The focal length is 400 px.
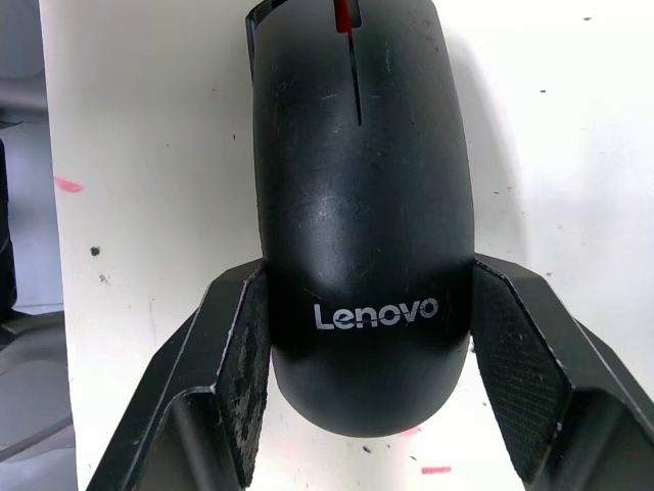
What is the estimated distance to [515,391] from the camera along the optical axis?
0.228 ft

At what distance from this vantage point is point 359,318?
82mm

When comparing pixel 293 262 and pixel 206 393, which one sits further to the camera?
pixel 293 262

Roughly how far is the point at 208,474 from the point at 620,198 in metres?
0.16

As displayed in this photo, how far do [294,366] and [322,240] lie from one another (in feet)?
0.10

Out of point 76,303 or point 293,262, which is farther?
point 76,303

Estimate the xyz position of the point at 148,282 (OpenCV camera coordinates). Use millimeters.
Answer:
(-63, 15, 139)

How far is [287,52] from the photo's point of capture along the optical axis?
0.09 meters

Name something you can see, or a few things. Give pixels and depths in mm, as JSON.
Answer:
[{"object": "mouse cover", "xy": [360, 205], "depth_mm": 83}]

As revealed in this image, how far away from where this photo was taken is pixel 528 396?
2.56 inches

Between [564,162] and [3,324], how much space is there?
327 mm

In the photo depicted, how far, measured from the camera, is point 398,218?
83 mm

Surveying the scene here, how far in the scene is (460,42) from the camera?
136mm

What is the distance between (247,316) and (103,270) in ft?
0.30

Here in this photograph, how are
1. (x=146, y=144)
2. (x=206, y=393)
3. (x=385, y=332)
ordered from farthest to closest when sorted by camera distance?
(x=146, y=144), (x=385, y=332), (x=206, y=393)

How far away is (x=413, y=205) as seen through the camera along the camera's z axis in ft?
0.28

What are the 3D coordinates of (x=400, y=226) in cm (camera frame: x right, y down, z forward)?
(1.5, -0.3, 8.3)

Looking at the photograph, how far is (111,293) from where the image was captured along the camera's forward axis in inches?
5.48
